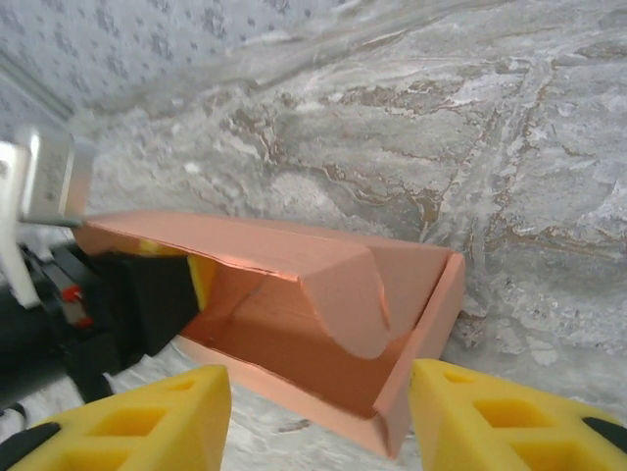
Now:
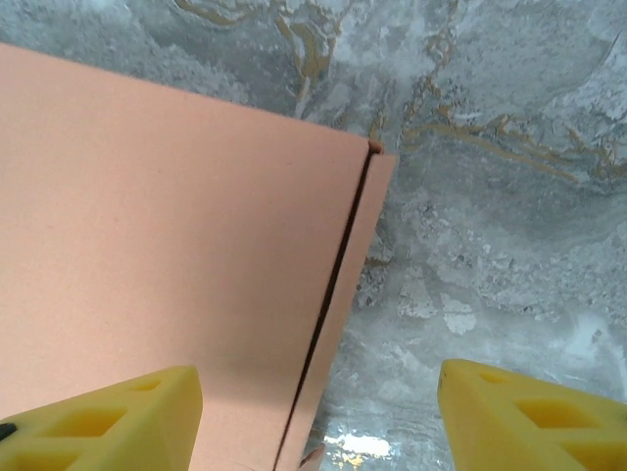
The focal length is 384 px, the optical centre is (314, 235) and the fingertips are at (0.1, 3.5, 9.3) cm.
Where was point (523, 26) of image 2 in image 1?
[552, 183]
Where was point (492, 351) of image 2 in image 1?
[576, 378]
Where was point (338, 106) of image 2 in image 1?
[444, 233]
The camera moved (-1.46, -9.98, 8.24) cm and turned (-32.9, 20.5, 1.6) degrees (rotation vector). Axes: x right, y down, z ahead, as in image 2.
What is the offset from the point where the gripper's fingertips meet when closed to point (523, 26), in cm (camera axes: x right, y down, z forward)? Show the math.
Same point in image 1: (552, 183)
Lens distortion: small
With the camera's turn undone = (552, 183) rotated by (32.9, -20.5, -1.6) degrees = (421, -69)
Shift in x = 421 - 523 = -102 px
Pixels from centre = 421 - 314 = 107 px
Depth = (focal length * move right - pixels from centre * move ahead) / shift = (384 * (-1.46) - 107 * 8.24) / (-102) = (-560.64 - 881.68) / (-102) = -1442.32 / (-102) = 14.1 cm
Right of the camera ≈ 7.8 cm
Down from the camera ≈ -7.8 cm
From the fingertips = (right, down, depth) - fingertips = (7.8, -7.8, 14.1) - (0.1, 3.5, 9.3) = (7.7, -11.3, 4.8) cm
Would the fingertips close on that exact spot? no
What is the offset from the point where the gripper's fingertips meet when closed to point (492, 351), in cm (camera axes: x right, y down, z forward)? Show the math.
Same point in image 1: (576, 378)
Lens distortion: small
With the camera's turn undone = (576, 378) rotated by (32.9, -20.5, -1.6) degrees = (402, 140)
Shift in y = 140 - 351 = -211 px
Pixels from centre = 140 - 235 = -95 px
Depth = (focal length * move down - pixels from centre * move ahead) / shift = (384 * (-9.98) - (-95) * 8.24) / (-211) = (-3832.32 - (-782.8)) / (-211) = -3049.52 / (-211) = 14.5 cm
Right of the camera = (x - centre x) * depth / focal length = (492 - 314) * 14.5 / 384 = 6.7 cm
Down from the camera = (y - centre y) * depth / focal length = (351 - 235) * 14.5 / 384 = 4.4 cm
From the fingertips = (right, down, depth) - fingertips = (6.7, 4.4, 14.5) - (0.1, 3.5, 9.3) = (6.6, 0.9, 5.2) cm
Would the fingertips close on that exact spot? no
